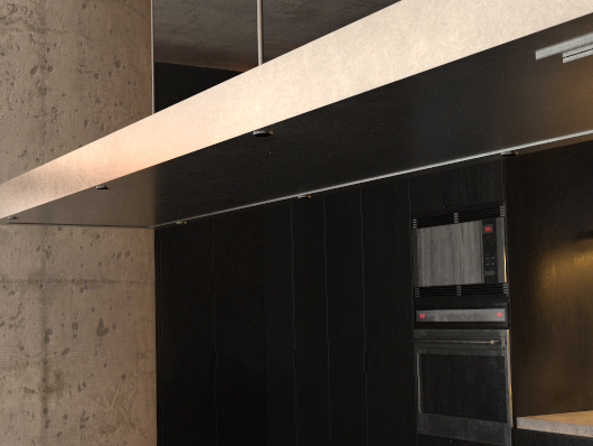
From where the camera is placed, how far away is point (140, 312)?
11.0ft

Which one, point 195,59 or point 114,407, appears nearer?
point 114,407

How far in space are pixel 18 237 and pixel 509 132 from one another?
1920 mm

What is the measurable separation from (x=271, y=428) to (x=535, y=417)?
2.20 m

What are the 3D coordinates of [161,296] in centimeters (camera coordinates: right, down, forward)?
(-83, 45, 604)

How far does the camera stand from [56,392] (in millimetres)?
3044

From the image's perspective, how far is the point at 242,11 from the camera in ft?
18.7

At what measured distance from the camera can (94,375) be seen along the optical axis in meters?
3.14

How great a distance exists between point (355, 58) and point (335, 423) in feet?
15.3

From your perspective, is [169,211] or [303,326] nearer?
[169,211]

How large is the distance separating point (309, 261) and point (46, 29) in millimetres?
3085

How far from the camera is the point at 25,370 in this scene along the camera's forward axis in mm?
3004

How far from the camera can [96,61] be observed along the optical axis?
3.25m

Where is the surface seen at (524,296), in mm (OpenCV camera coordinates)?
(1043, 338, 4618)

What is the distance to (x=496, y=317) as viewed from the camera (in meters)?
4.62

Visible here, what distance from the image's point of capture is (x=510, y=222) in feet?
15.1

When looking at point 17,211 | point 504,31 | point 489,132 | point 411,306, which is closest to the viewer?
point 504,31

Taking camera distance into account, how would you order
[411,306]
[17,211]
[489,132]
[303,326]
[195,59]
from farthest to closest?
1. [195,59]
2. [303,326]
3. [411,306]
4. [17,211]
5. [489,132]

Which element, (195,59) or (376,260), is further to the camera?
(195,59)

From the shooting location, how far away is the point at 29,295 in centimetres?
303

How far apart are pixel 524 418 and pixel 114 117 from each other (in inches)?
92.9

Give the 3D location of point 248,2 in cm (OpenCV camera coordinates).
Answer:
(-27, -122, 553)

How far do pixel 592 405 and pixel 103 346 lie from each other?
104 inches
